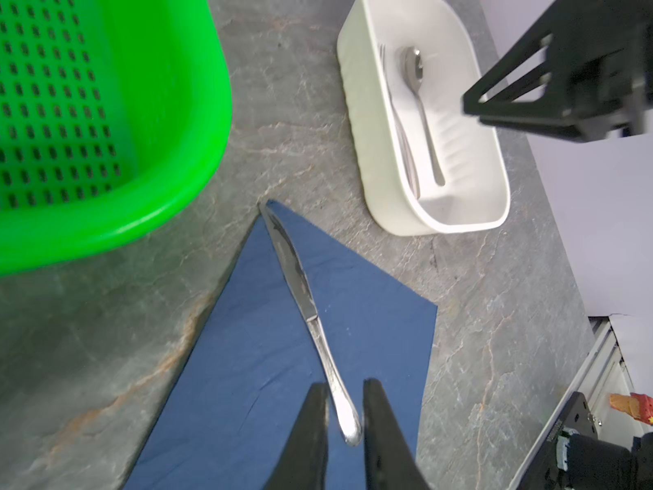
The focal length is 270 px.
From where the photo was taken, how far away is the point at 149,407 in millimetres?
166

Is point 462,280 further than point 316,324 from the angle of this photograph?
Yes

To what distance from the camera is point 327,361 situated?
0.718 ft

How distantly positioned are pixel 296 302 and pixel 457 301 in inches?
7.80

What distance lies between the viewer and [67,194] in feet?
0.539

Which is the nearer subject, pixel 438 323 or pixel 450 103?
pixel 438 323

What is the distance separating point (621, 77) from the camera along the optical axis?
0.405 ft

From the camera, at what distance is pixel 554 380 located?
0.379m

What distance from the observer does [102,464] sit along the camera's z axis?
0.503 feet

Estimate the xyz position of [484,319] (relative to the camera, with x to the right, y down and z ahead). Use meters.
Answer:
(0.194, 0.085, 0.329)

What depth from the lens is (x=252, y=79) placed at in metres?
0.238

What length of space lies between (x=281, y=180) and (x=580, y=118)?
0.659ft

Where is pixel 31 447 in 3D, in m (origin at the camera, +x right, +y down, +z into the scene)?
(-0.143, 0.092, 0.143)

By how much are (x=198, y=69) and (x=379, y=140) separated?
0.153 metres

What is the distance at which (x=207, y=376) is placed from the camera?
18.1 centimetres

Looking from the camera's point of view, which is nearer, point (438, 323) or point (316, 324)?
point (316, 324)

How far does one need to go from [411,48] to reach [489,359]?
1.199ft

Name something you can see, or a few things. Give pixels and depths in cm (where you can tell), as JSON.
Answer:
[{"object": "spoon", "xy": [423, 106], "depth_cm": 34.2}, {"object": "napkin", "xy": [248, 347], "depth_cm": 19.5}, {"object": "fork", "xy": [399, 127]}, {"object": "tray", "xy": [368, 170], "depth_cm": 25.6}]
